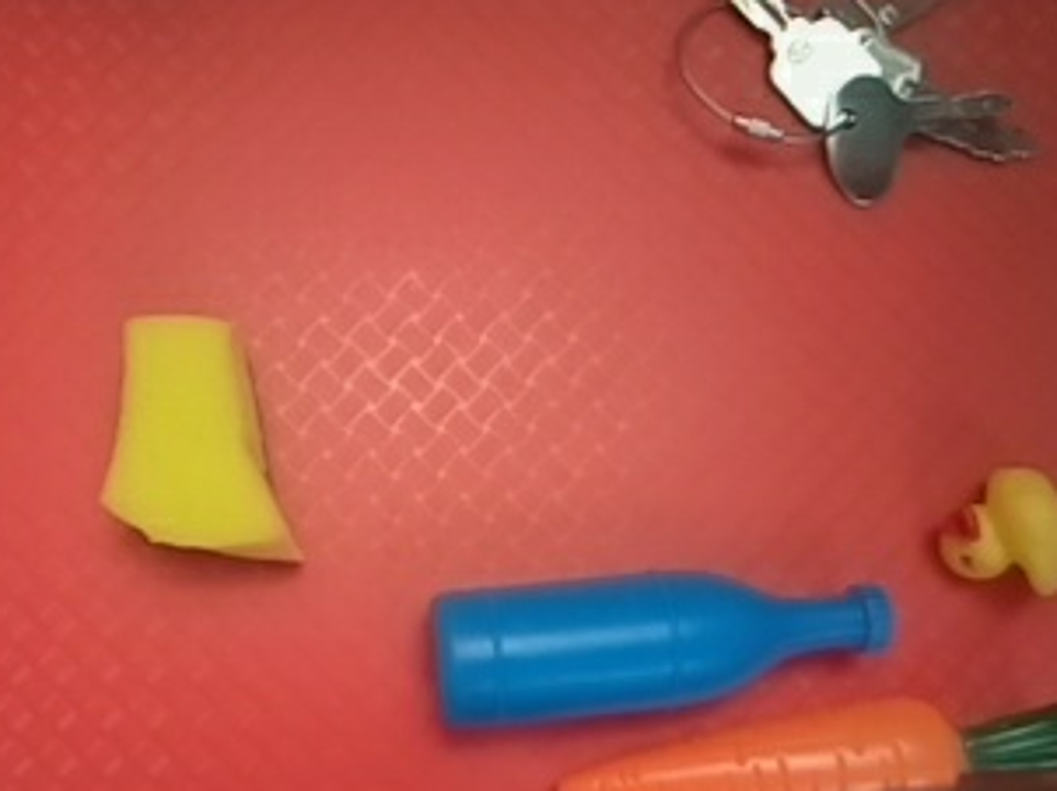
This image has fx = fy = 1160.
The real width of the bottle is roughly 3.0 centimetres.
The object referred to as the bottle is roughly 10.8 centimetres long.
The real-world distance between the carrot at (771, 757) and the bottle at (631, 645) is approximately 4.3 centimetres.
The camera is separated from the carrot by 26.2 centimetres.
